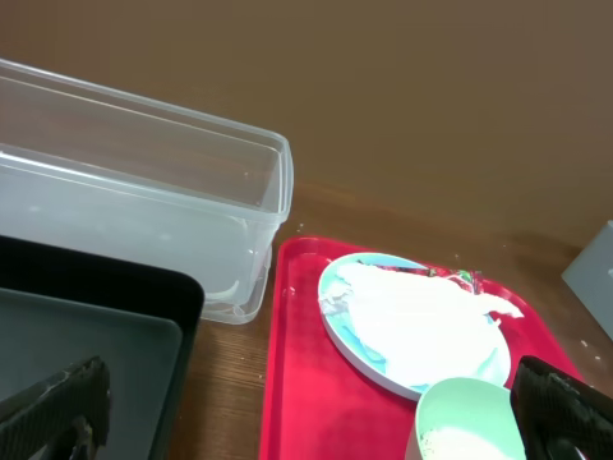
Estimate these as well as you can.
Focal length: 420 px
The left/right gap between the gripper fingers and the shallower matte black rectangular tray at (23, 307) measures 21 cm to the left.
